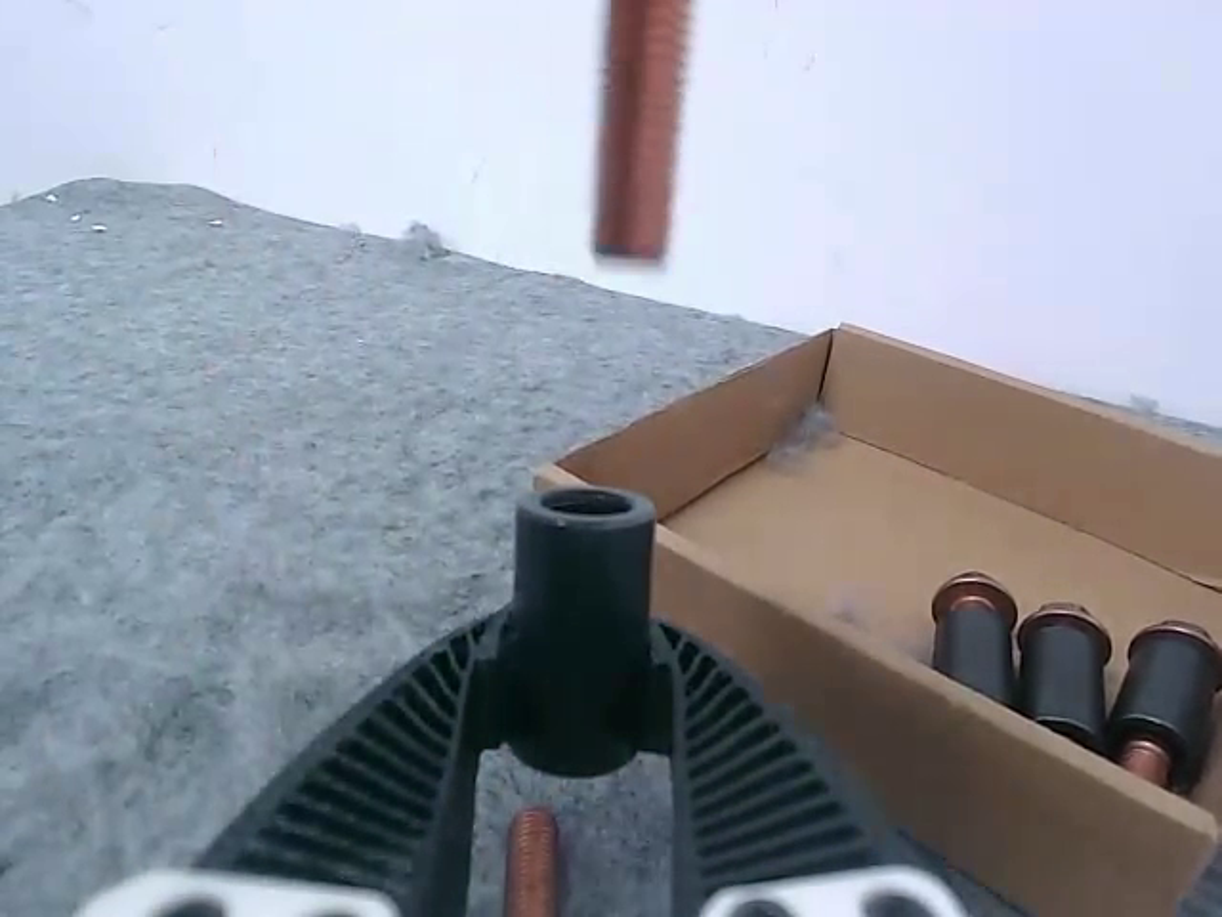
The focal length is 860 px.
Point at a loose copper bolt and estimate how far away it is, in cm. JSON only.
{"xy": [529, 856], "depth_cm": 16.7}
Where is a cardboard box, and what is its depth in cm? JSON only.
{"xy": [869, 518], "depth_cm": 28.7}
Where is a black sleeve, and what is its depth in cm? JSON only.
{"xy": [583, 612], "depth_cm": 11.2}
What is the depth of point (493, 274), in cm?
50.7
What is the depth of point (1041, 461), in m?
0.29
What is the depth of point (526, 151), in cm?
49.5
